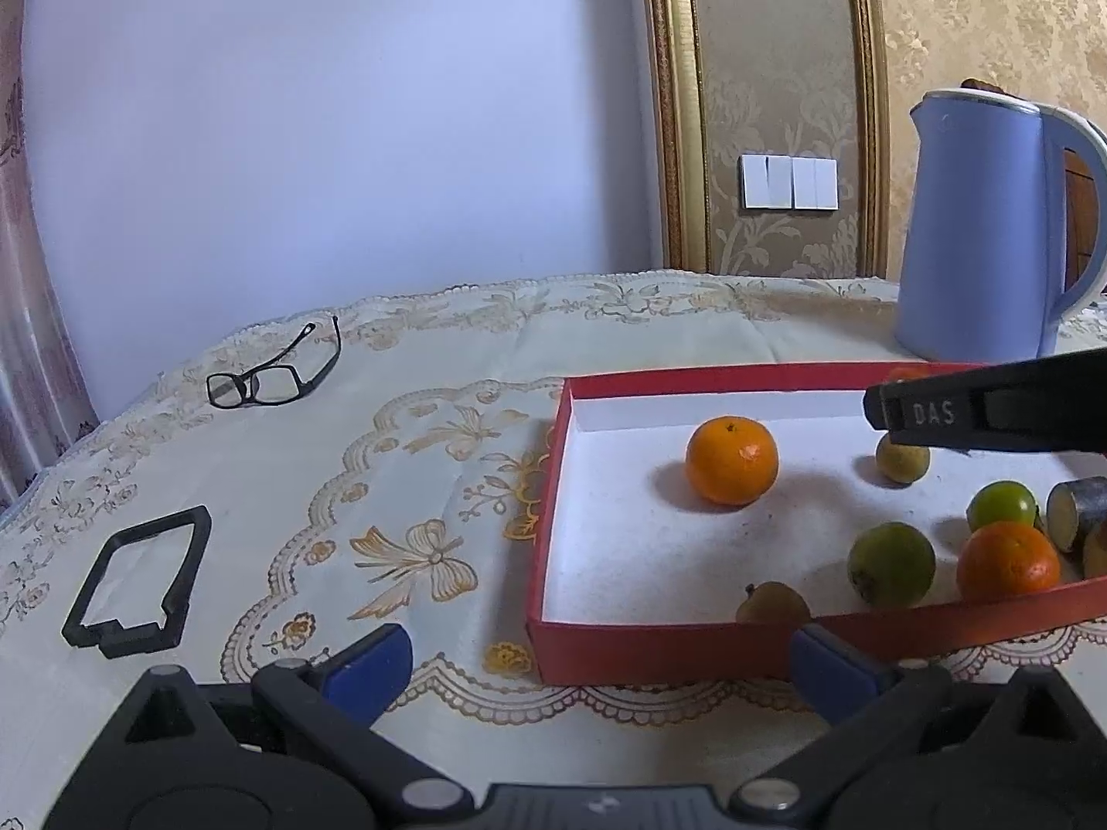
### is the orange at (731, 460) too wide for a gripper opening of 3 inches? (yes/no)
No

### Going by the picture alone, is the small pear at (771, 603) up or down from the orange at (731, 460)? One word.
Down

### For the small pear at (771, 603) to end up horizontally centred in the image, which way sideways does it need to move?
Left

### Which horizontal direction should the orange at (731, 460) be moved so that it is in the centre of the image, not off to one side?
Left

